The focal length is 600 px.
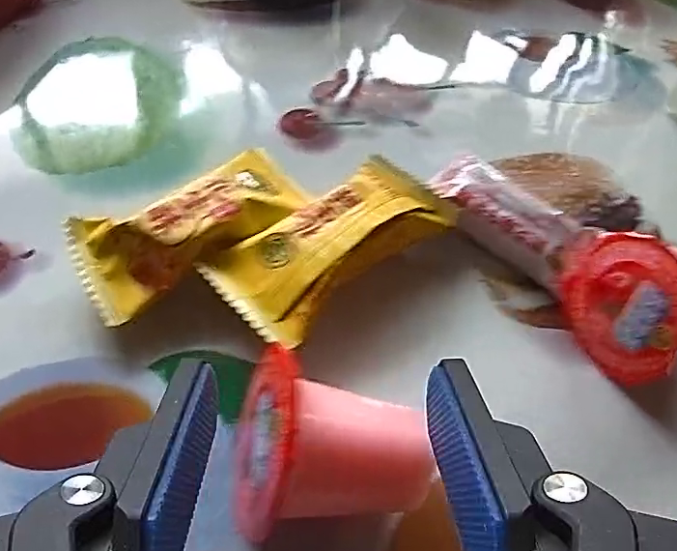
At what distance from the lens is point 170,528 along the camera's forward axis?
8.2 centimetres

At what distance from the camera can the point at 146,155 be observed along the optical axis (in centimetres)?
20.9

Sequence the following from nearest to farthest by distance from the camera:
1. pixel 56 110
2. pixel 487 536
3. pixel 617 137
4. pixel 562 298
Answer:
1. pixel 487 536
2. pixel 562 298
3. pixel 56 110
4. pixel 617 137

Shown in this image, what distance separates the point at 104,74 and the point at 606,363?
0.229 m

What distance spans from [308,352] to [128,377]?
53 millimetres

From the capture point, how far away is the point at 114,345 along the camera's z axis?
0.165 metres

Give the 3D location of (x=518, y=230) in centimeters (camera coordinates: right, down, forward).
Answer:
(6.0, -1.4, 19.2)

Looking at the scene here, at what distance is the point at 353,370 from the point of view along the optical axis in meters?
0.172

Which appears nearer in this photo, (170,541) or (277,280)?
(170,541)

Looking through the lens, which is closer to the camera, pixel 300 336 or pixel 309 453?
pixel 309 453

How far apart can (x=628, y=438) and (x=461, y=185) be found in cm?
10.3

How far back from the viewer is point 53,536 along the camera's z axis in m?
0.067

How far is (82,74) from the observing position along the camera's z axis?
233mm

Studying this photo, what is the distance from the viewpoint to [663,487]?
6.28 inches

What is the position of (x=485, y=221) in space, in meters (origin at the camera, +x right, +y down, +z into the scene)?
(0.050, -0.018, 0.196)

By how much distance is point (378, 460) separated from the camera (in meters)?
0.123

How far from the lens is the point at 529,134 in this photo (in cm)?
24.6

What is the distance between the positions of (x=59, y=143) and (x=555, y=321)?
0.635ft

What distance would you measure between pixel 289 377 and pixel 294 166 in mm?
114

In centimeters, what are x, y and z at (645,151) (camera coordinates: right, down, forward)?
(14.8, -5.7, 25.3)

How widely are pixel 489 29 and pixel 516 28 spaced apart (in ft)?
0.065

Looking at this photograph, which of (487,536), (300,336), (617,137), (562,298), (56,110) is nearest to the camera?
(487,536)
